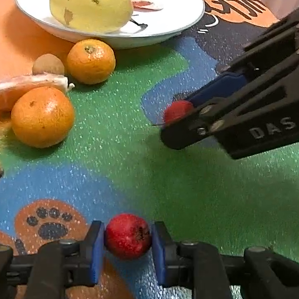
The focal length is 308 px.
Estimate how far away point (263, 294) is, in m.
0.069
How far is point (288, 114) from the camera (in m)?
0.102
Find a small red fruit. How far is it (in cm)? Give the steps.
Position in the image: (129, 237)
Edges: (128, 213), (128, 259)
Apparent size = 259 - 213 = 46 px
True size ~ 2.3 cm
Distance = focal length * true size / apparent size = 308 * 2.3 / 46 = 15.4 cm
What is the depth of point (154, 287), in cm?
16.9
